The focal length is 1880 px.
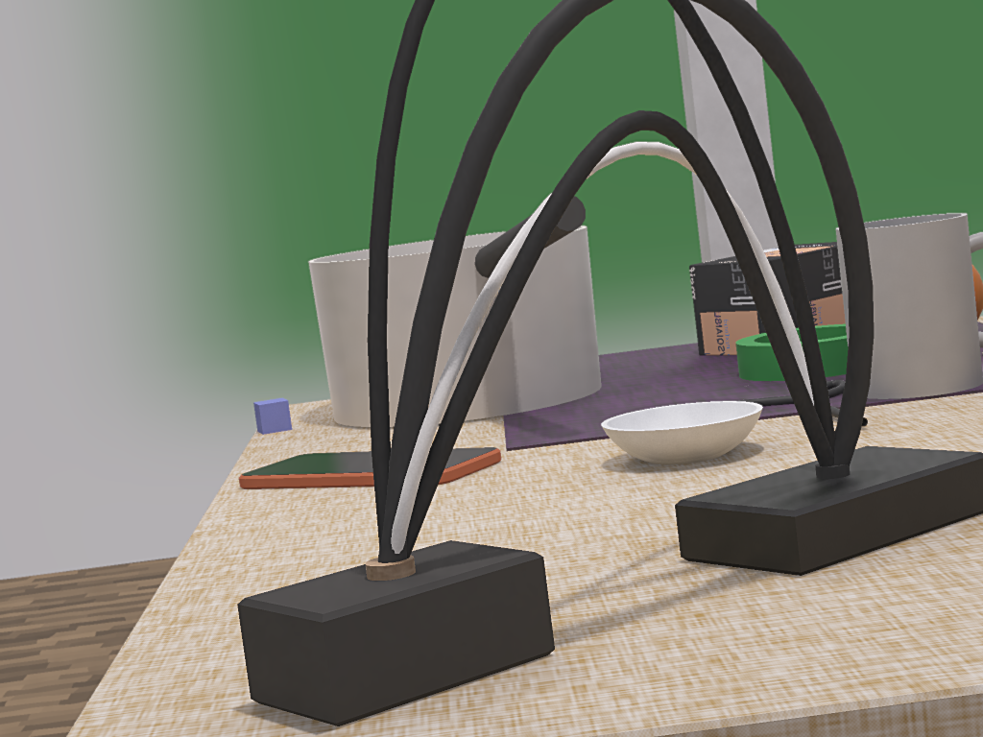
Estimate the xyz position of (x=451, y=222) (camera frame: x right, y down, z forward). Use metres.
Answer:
(-0.014, -0.050, 0.646)

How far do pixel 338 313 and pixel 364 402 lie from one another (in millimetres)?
64

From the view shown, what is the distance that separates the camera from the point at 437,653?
0.625 metres

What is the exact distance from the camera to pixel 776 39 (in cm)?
71.8

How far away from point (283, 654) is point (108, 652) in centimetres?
426.7

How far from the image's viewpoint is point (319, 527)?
95.3cm

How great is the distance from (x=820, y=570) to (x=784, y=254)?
5.06 inches

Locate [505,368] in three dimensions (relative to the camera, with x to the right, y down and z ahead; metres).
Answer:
(0.009, 0.000, 1.264)

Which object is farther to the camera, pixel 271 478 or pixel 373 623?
pixel 271 478

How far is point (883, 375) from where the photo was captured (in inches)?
44.41

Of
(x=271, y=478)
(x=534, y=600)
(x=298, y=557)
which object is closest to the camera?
(x=534, y=600)

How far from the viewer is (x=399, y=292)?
1.258m

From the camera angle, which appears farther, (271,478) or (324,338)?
(324,338)

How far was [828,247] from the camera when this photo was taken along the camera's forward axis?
1462mm

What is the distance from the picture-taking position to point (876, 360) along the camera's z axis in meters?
1.129

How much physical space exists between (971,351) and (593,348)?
0.963 ft

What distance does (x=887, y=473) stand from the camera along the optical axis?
77.3cm
